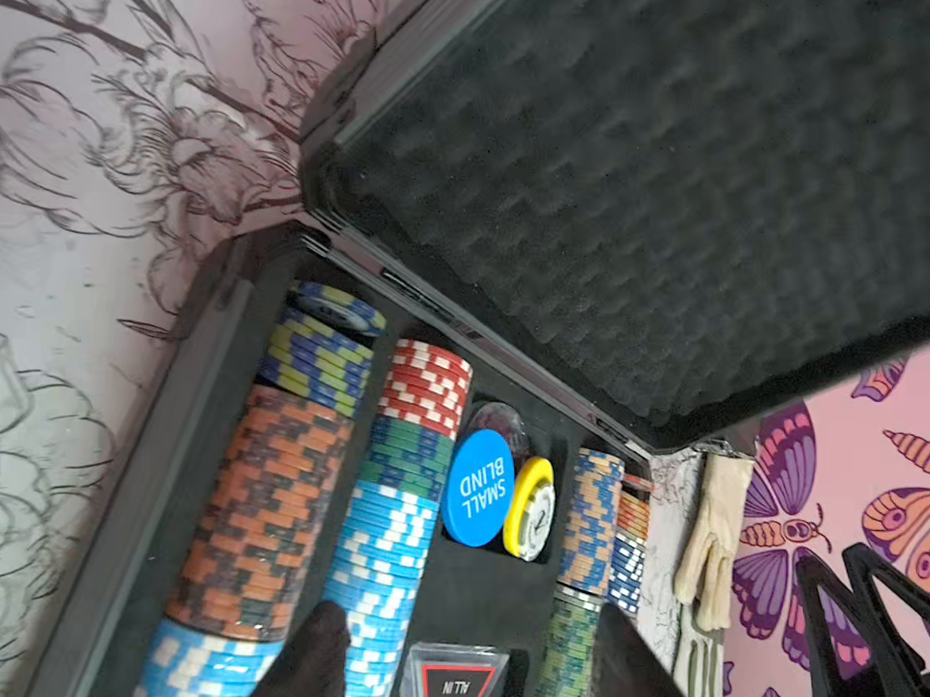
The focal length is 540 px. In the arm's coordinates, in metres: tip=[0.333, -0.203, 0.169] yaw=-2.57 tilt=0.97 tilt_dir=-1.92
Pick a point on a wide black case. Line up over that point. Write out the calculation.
Wide black case: at (627, 128)
Going straight down, the gripper lands at: (228, 527)
Error right in the image: about 0.120 m
Error up in the image: about 0.130 m
Image right, in the arm's axes = (cos(yaw), sin(yaw)) = (cos(-2.57), sin(-2.57)) = (-0.841, -0.541)
Image up, in the arm's axes = (-sin(yaw), cos(yaw)) = (0.541, -0.841)
Move = error right * image right + error up * image up = 0.120 * (-0.841, -0.541) + 0.130 * (0.541, -0.841) = (-0.031, -0.174) m
New position = tip + move = (0.333, -0.203) + (-0.031, -0.174) = (0.302, -0.377) m
Distance to move = sqrt((-0.031)^2 + (-0.174)^2) = 0.177 m
Lined up before the move (within 0.02 m)? 0.177 >= 0.02, so no
